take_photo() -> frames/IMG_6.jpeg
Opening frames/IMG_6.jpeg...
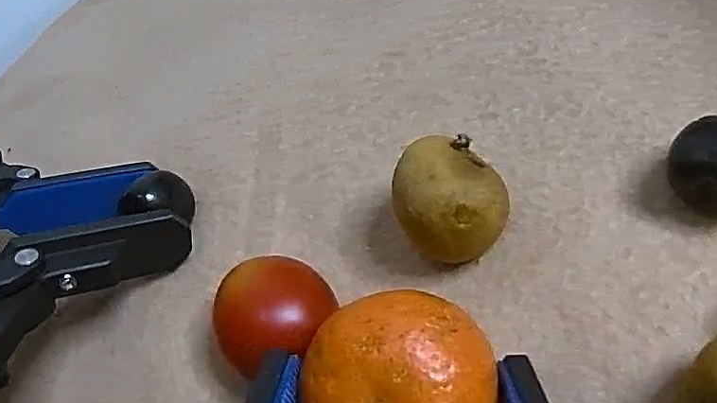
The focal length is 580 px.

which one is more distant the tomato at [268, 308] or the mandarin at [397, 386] The tomato
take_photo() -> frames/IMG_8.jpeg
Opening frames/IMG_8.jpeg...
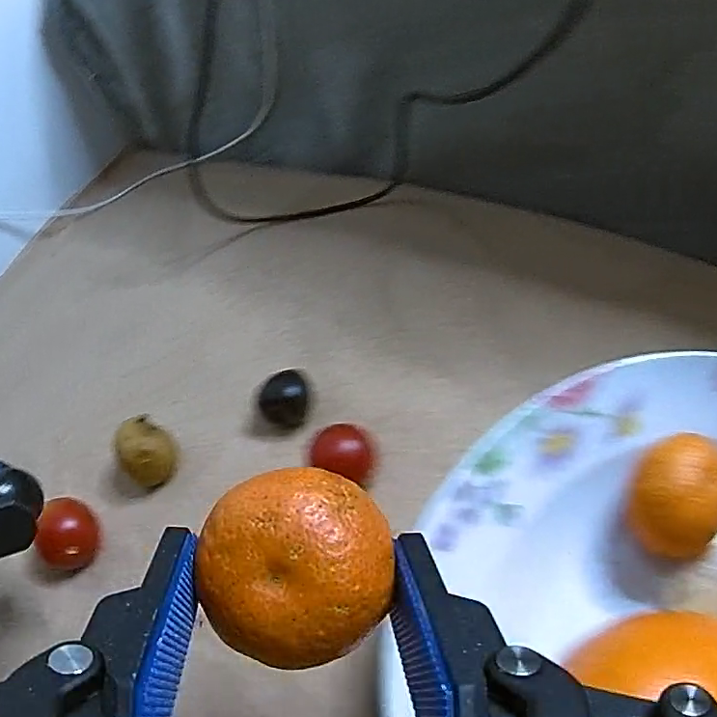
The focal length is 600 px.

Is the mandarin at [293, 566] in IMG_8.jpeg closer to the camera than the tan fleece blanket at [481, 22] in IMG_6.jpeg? Yes
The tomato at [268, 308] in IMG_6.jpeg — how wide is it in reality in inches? 1.2 inches
